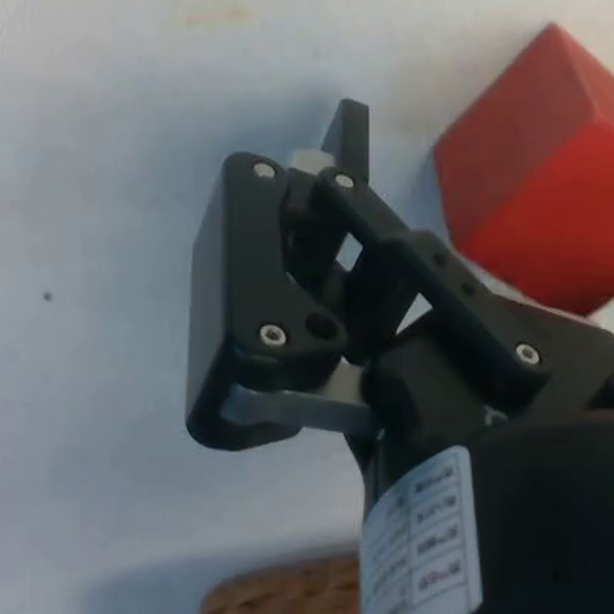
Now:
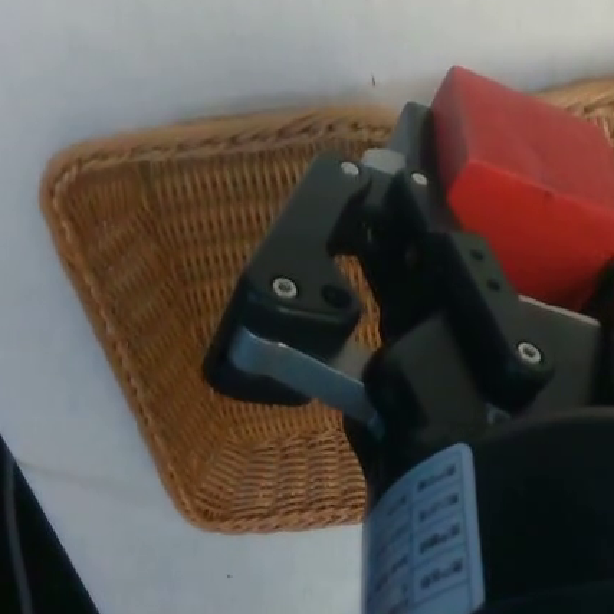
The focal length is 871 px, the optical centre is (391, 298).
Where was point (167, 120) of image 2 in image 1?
[242, 568]
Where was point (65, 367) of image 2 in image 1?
out of view
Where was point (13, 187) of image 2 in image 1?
out of view
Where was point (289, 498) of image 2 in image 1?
out of view
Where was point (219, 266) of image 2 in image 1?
out of view
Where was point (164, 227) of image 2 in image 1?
out of view
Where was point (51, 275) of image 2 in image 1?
out of view
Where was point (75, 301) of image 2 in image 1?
out of view
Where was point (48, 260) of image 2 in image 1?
out of view
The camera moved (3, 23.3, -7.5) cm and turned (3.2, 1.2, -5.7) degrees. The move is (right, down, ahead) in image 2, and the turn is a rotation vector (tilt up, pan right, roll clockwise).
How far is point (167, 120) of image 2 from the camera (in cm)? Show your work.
Same point in image 1: (242, 568)
Lens distortion: small
Without the rotation = (242, 568) rotated by (-3.2, -1.2, 5.7) degrees = (191, 606)
Disparity in y = 606 - 120 = 486 px
Pixels from centre = 606 - 298 = 308 px
Depth = (focal length × move down - pixels from centre × move ahead) / disparity = (871 × 23.3 - 308 × (-7.5)) / 486 = (20294.3 - (-2310)) / 486 = 22604.3 / 486 = 46.5 cm
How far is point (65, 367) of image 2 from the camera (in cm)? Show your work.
Same point in image 1: out of view, so can't triangulate
Depth by eye ≈ 57.8 cm
